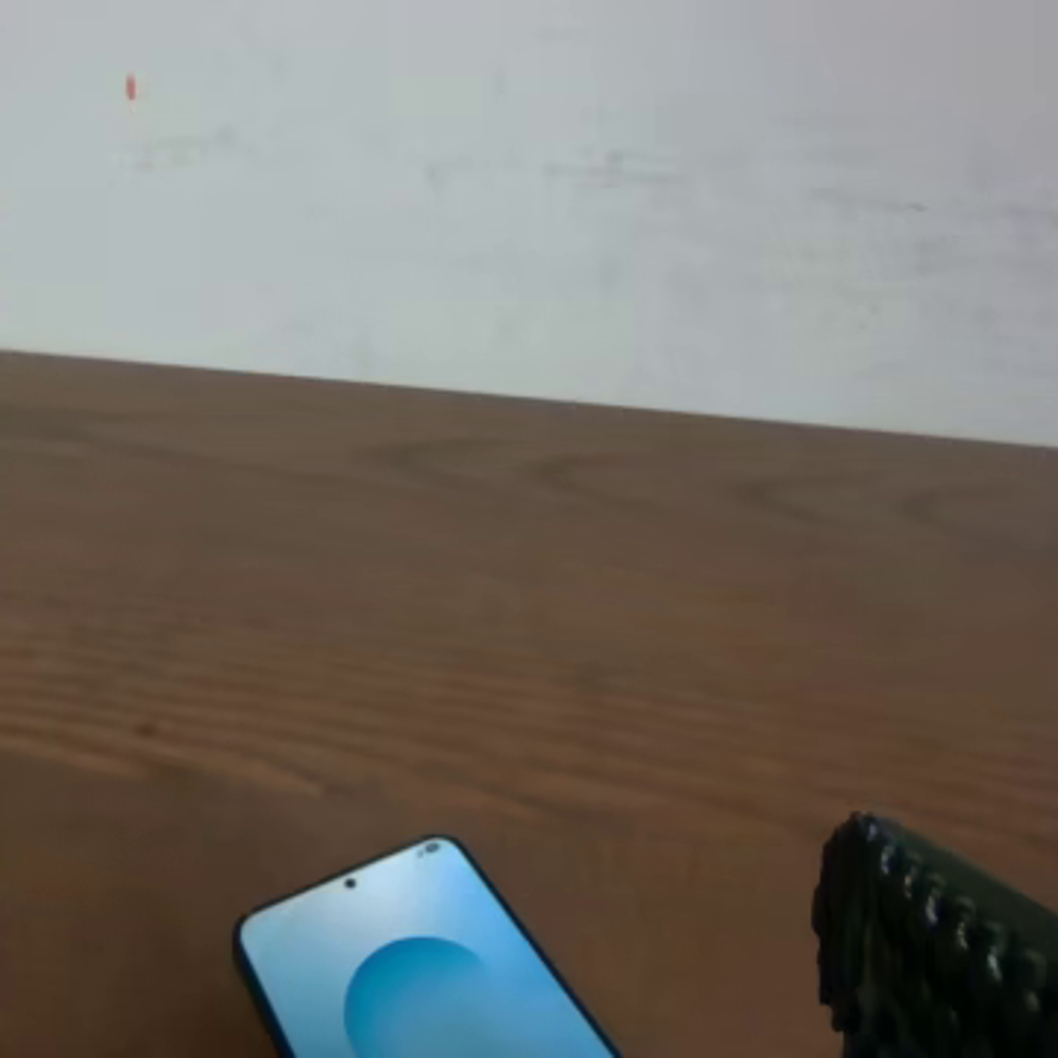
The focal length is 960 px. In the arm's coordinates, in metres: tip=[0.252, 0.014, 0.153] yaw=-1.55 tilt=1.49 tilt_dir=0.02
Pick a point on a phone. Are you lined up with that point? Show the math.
Phone: at (392, 959)
Going straight down, the gripper lands: below the picture
Offset right in the picture ≈ 0.011 m
Offset up in the picture ≈ 0.099 m
Picture right, in the arm's axes = (cos(yaw), sin(yaw)) = (cos(-1.55), sin(-1.55)) = (0.021, -1.000)
Picture up, in the arm's axes = (-sin(yaw), cos(yaw)) = (1.000, 0.021)
Move = offset right × picture right + offset up × picture up = 0.011 × (0.021, -1.000) + 0.099 × (1.000, 0.021) = (0.099, -0.009) m
Goal = tip + move = (0.252, 0.014) + (0.099, -0.009) = (0.351, 0.005) m
Length of the move = √(0.099² + (-0.009)²) = 0.099 m
Lined up (within 0.02 m)? 0.099 ≥ 0.02, so no
